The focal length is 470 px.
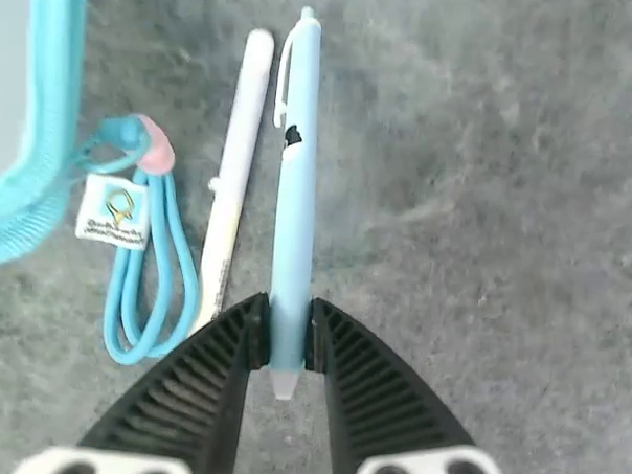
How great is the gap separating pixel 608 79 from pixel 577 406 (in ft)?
0.497

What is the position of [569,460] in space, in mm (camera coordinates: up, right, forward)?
(-108, 123, 228)

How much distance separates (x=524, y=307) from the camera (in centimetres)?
21.8

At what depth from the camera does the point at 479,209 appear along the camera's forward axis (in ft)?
0.700

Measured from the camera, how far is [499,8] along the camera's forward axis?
207 millimetres

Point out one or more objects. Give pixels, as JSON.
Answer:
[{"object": "blue pen", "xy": [291, 162]}]

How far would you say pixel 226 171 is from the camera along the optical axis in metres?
0.203

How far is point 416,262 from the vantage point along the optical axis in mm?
216

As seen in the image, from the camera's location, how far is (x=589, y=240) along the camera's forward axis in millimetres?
215

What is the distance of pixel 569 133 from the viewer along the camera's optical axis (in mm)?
211

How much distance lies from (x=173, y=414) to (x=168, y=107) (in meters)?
0.157

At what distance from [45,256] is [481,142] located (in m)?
0.203

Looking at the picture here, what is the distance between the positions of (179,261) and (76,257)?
0.046m

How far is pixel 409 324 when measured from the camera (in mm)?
219

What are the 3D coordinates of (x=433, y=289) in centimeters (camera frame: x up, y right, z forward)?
(-2.4, 5.4, 21.7)
